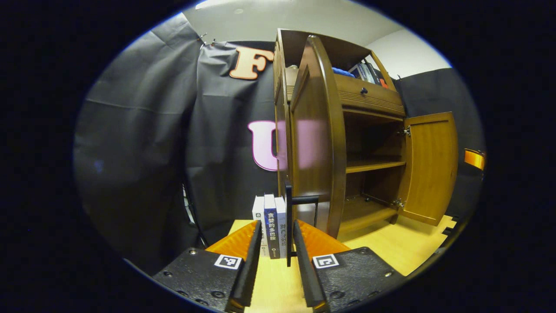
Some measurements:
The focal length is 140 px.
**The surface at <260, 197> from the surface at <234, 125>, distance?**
410 millimeters.

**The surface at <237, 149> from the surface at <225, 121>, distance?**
170 millimeters.

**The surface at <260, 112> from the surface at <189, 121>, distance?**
367 millimeters.

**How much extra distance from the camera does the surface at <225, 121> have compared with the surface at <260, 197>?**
97 millimeters.

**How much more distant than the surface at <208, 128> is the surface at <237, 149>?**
116 millimeters.

